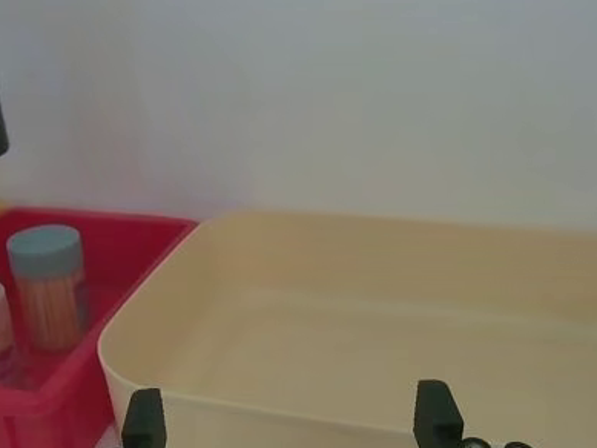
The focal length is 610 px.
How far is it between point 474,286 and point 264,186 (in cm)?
19.0

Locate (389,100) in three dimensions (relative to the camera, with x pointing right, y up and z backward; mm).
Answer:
(68, 93, -468)

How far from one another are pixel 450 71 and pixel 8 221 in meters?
0.381

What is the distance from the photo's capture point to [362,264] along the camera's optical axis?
491 millimetres

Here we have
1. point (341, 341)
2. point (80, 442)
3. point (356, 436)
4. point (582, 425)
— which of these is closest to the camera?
point (356, 436)

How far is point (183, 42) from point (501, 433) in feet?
1.210

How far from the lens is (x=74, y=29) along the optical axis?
0.503 m

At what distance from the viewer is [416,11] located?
440 mm

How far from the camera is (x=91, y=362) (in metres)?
0.322

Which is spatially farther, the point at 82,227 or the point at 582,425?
the point at 82,227

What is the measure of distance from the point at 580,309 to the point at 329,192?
21.4 cm

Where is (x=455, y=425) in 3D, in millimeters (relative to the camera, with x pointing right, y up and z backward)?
(40, -52, -155)

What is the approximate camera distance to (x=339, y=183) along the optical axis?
503 millimetres

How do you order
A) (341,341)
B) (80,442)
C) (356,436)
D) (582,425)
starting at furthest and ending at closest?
(341,341) > (582,425) > (80,442) > (356,436)

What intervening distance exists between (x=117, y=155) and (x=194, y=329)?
19.3cm

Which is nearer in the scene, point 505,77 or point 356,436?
point 356,436

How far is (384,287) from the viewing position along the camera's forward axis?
0.491 m

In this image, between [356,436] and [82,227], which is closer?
[356,436]

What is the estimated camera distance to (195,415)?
276 millimetres

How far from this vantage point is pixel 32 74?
527 mm

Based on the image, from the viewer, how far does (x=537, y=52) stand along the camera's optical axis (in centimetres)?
43.2

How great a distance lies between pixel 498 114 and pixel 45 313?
13.97 inches

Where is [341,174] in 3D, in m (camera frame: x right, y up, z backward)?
(0.034, 0.040, -0.499)
